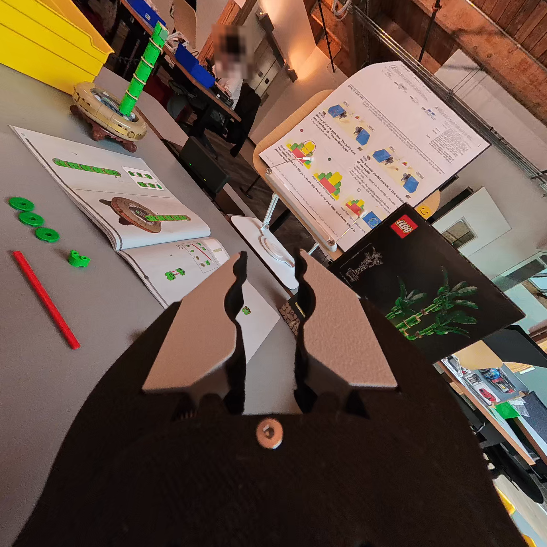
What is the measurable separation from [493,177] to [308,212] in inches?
183.21

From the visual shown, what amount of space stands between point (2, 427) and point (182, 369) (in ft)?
0.484

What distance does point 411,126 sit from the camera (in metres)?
0.446

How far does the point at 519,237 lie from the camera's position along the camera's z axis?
352.1cm

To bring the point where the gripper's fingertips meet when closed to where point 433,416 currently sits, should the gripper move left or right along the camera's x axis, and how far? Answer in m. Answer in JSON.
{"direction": "right", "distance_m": 0.041}

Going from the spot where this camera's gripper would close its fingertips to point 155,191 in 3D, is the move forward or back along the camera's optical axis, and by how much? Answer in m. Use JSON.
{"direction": "forward", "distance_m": 0.233}

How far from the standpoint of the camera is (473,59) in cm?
336.8

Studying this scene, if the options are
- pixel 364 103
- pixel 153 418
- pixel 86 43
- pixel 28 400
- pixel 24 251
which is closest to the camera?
pixel 153 418

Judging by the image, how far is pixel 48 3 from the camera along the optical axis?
1.340ft

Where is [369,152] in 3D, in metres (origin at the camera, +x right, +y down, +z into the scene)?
(0.188, -0.237, 0.449)

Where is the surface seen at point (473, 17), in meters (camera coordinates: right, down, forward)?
(2.465, -3.158, 2.835)

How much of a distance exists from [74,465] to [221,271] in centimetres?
7.8

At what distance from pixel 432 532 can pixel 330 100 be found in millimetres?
591

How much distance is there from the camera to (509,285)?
334.3cm

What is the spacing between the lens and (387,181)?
0.440 m

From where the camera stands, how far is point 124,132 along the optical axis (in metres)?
0.361

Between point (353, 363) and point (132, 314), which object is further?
point (132, 314)

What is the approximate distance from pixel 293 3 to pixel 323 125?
717.3cm

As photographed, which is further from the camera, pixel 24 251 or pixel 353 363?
pixel 24 251

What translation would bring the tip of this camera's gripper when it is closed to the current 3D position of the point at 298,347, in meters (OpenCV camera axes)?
(0.010, 0.038, -0.077)

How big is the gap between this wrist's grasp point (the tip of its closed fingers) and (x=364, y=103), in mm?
482

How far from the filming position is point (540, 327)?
226.0 centimetres

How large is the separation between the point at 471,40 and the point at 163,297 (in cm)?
474.6

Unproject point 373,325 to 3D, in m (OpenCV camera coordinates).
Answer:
(0.036, 0.019, 0.082)

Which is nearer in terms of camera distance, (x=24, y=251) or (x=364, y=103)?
(x=24, y=251)

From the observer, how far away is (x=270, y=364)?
1.016 ft

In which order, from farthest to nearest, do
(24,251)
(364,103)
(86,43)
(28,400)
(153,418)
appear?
(364,103)
(86,43)
(24,251)
(28,400)
(153,418)
